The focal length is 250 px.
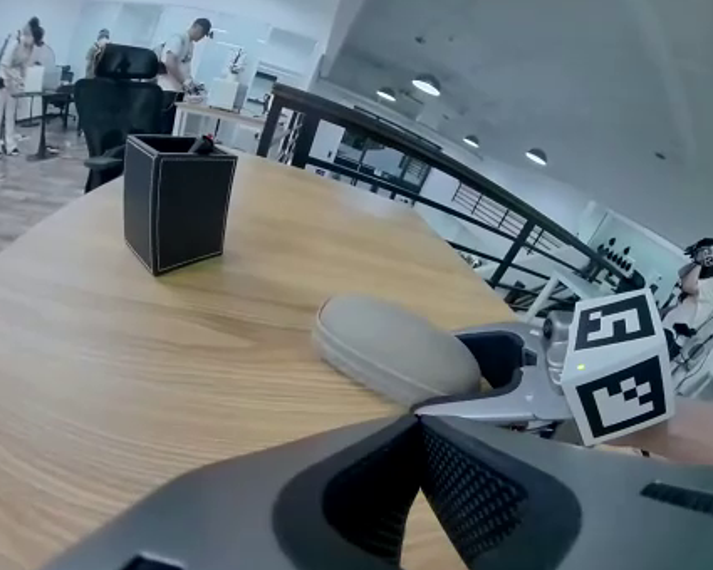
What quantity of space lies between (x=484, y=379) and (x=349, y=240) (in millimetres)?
348

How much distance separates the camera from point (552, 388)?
0.437ft

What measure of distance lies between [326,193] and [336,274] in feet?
1.469

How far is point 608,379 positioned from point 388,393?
161 mm

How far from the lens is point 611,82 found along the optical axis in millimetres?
1803

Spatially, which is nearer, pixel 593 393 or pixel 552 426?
pixel 593 393

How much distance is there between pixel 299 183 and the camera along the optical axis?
28.91 inches

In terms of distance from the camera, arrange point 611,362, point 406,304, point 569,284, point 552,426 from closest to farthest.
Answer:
1. point 611,362
2. point 552,426
3. point 406,304
4. point 569,284

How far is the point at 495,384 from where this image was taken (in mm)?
229

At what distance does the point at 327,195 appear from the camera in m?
0.723

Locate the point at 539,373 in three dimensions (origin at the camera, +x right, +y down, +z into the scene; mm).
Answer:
(134, 69, 151)

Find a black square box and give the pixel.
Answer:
(178, 202)

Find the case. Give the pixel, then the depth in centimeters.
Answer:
(393, 346), 20.3 centimeters

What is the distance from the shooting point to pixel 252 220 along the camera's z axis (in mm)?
425

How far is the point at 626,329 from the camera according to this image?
3.76 inches

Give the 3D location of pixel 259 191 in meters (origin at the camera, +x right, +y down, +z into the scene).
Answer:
(-0.220, -0.202, 0.551)

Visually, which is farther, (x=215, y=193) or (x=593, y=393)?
(x=215, y=193)

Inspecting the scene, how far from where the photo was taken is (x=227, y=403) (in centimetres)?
17.1

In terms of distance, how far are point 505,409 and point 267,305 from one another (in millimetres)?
239
